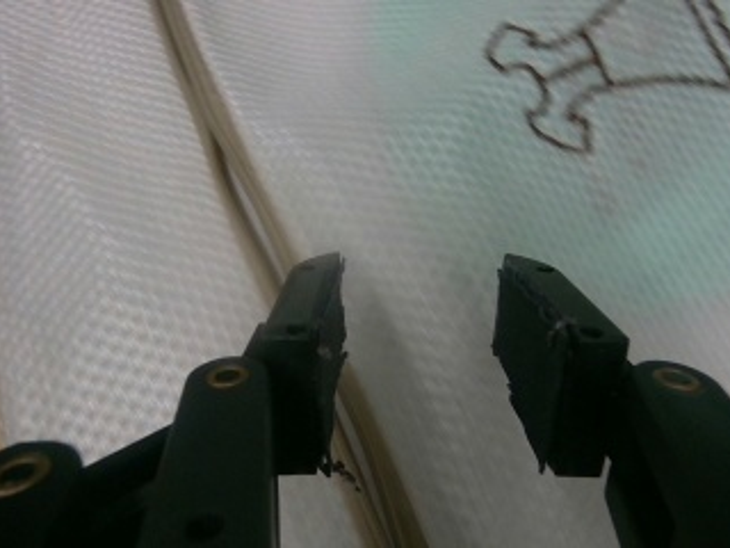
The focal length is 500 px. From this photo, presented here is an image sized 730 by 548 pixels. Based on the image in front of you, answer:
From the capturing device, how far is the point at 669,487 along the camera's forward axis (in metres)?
0.052

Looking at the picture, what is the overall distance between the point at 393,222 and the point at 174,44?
106 millimetres

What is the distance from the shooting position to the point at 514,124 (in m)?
0.149

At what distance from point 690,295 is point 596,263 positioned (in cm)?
2.8

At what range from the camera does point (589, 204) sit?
0.147 meters

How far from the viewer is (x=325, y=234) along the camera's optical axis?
0.146 meters

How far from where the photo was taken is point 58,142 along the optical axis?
0.536 ft

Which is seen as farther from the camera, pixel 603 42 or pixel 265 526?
pixel 603 42

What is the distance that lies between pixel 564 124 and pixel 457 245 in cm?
5.2

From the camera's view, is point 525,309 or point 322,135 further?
point 322,135

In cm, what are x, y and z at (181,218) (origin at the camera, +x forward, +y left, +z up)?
(15.3, 5.6, 1.7)

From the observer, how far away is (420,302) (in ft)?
0.450

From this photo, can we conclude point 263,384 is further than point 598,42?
No

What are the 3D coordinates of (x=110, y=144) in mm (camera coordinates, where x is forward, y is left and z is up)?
(163, 84, 42)

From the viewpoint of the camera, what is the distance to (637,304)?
14.0 centimetres

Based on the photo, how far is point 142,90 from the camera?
171 millimetres

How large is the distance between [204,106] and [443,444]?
0.426 ft
